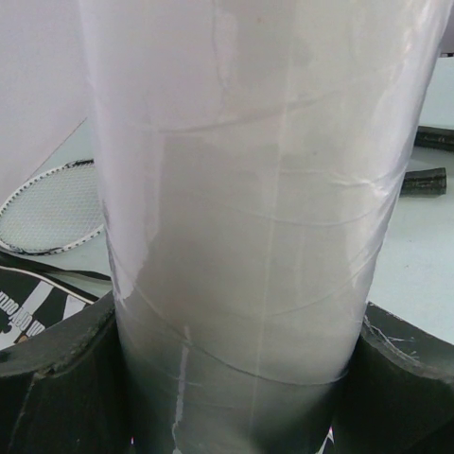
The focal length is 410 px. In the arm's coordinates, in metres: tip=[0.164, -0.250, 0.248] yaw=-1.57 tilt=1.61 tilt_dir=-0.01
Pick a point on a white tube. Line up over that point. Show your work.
White tube: pixel (258, 94)
Spot straight below the gripper: (317, 443)
Error right in the image ≈ 0.029 m (as if seen from straight overhead; perspective puts the point's pixel left of the landing spot)
Error up in the image ≈ -0.037 m (as if seen from straight overhead; perspective puts the point's pixel above the landing spot)
Image right, in the arm's axes = (cos(yaw), sin(yaw)) = (cos(-1.57), sin(-1.57)) = (0.001, -1.000)
Image up, in the arm's axes = (-sin(yaw), cos(yaw)) = (1.000, 0.001)
Move = error right · image right + error up · image up = 0.029 · (0.001, -1.000) + (-0.037) · (1.000, 0.001) = (-0.037, -0.029) m
New position = tip + move = (0.164, -0.250) + (-0.037, -0.029) = (0.127, -0.279) m
Distance to move = √((-0.037)² + (-0.029)²) = 0.047 m
Lined up before moving (within 0.02 m)? 0.047 ≥ 0.02, so no
